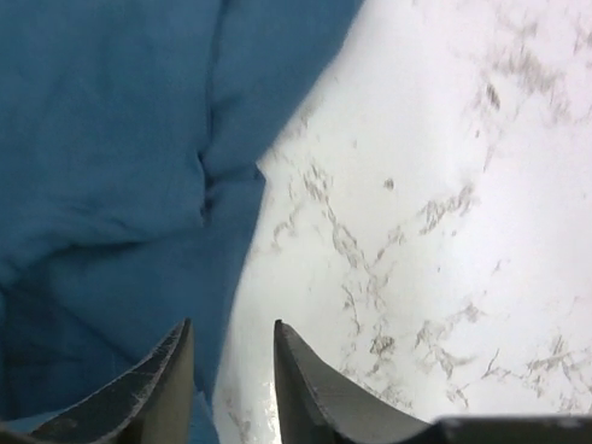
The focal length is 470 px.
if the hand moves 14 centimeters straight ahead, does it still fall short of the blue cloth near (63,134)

Nope

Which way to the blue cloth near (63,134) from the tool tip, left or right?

Left

